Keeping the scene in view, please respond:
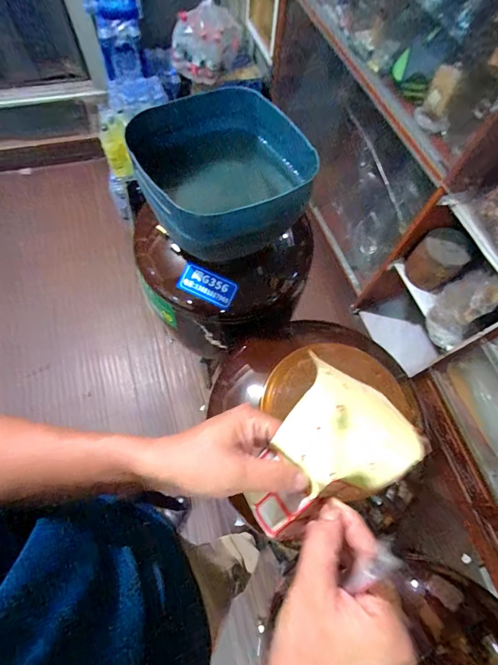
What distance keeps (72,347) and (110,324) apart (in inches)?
11.91

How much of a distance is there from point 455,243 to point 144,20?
149.2 centimetres

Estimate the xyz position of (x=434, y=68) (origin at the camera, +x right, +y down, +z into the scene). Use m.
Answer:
(0.523, -0.743, 0.927)

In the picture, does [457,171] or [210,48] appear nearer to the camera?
[457,171]

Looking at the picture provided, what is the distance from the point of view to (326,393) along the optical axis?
0.254m

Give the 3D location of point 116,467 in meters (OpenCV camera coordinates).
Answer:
(-0.109, 0.111, 0.271)

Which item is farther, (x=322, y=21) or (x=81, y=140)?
(x=81, y=140)

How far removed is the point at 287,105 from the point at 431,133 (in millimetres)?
998

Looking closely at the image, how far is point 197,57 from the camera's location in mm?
1606

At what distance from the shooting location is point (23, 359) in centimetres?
188.3

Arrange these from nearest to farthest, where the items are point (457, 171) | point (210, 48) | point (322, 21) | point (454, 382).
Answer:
point (457, 171) → point (454, 382) → point (322, 21) → point (210, 48)

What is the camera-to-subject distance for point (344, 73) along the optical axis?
134.6 cm

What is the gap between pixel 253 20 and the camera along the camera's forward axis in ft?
5.683

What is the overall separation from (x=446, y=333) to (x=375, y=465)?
0.958 meters

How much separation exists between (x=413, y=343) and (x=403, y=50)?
1.160 meters

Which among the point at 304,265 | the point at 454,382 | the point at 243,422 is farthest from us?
the point at 454,382

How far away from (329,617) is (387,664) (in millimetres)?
35

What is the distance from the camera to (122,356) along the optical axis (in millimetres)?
1480

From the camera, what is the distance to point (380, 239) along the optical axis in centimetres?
141.0

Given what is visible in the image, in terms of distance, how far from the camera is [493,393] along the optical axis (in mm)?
1001

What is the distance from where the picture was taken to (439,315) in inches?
41.80

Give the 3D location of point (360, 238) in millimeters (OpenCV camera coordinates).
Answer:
(505, -427, 1491)

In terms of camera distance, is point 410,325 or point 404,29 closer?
point 404,29
